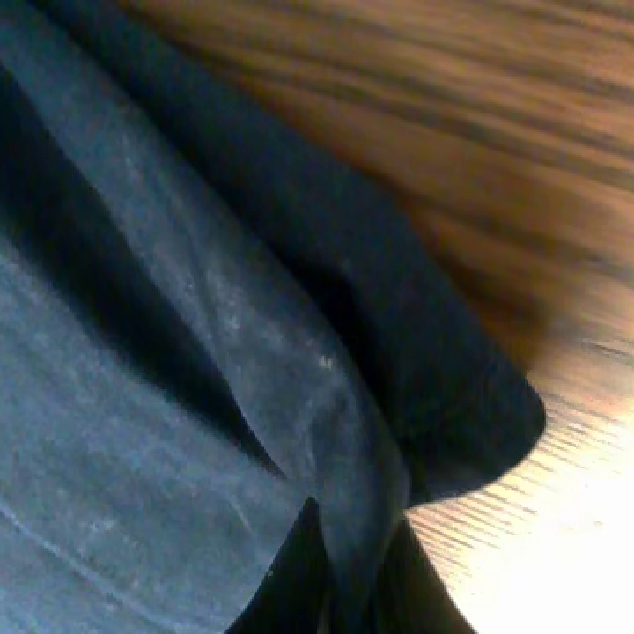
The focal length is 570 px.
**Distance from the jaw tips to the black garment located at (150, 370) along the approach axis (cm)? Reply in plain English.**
The forward offset of the black garment located at (150, 370) from the gripper's fingertips along the gripper's pointing direction is 1.7 centimeters.

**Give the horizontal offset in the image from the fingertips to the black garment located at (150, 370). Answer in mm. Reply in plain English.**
The off-center distance of the black garment located at (150, 370) from the gripper centerline is 36 millimeters to the left.

